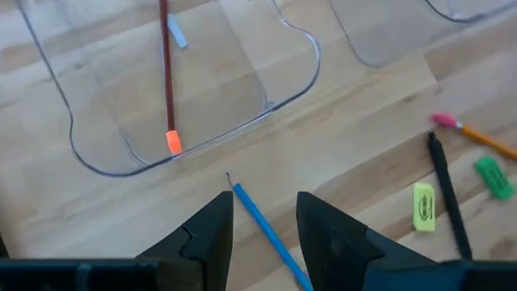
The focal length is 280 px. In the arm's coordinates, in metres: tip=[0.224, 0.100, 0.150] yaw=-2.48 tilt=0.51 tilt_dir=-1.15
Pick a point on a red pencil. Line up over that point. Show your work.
Red pencil: pixel (167, 72)
Where the gripper would land: (232, 201)
Error right in the image ~ -0.067 m
Error up in the image ~ 0.128 m
Image right, in the arm's axes = (cos(yaw), sin(yaw)) = (cos(-2.48), sin(-2.48)) = (-0.789, -0.614)
Image up, in the arm's axes = (-sin(yaw), cos(yaw)) = (0.614, -0.789)
Move = error right * image right + error up * image up = -0.067 * (-0.789, -0.614) + 0.128 * (0.614, -0.789) = (0.131, -0.060) m
Target = tip + move = (0.224, 0.100) + (0.131, -0.060) = (0.355, 0.040) m
Distance to move = sqrt(0.131**2 + (-0.060)**2) = 0.144 m
Lined up before moving (within 0.02 m)? 0.144 >= 0.02, so no
